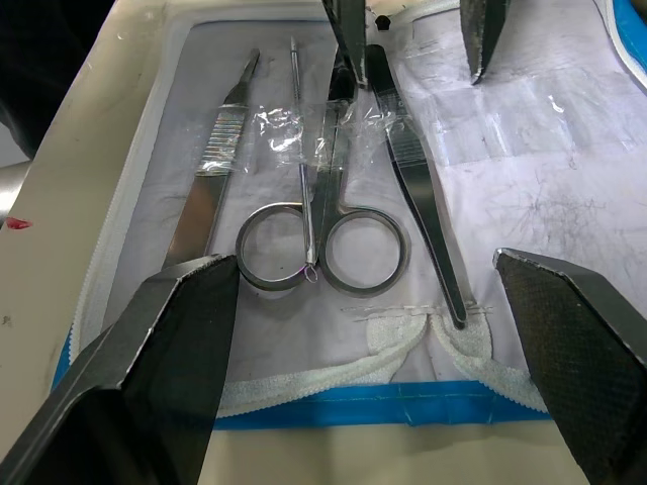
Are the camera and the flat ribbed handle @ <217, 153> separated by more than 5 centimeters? yes
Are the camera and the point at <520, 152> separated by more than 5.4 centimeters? yes
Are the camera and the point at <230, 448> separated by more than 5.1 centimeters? yes
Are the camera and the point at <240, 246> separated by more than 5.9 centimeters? yes
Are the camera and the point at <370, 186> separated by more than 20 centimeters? no
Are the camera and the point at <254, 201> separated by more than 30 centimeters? no
